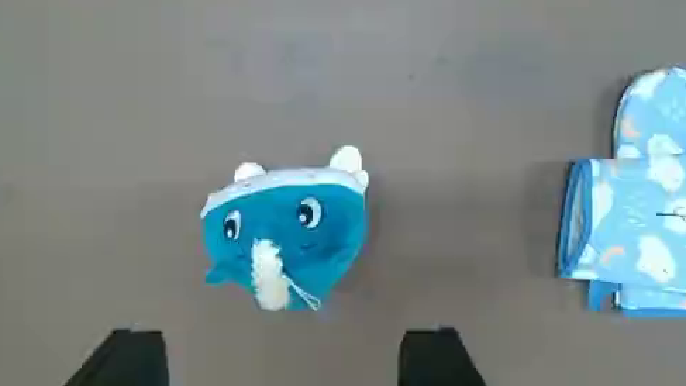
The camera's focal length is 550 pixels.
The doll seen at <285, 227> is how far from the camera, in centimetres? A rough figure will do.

41 centimetres

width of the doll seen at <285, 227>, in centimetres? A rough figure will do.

14 centimetres

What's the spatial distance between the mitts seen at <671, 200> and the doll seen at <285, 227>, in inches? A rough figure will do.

16 inches

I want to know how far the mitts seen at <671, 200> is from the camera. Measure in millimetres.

553 millimetres

